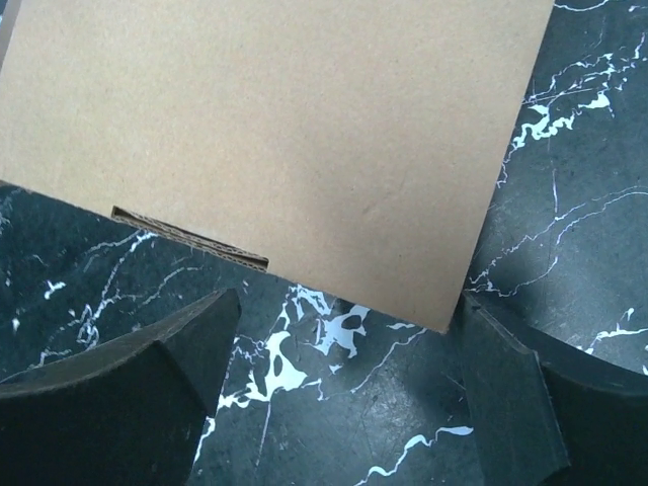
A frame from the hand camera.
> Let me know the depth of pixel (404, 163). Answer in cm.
13.6cm
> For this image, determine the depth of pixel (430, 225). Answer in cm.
13.4cm
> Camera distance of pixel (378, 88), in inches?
5.4in
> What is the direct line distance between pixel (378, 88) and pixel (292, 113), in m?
0.029m
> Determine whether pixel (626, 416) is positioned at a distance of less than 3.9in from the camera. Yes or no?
Yes
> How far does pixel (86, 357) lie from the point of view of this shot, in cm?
9.3cm
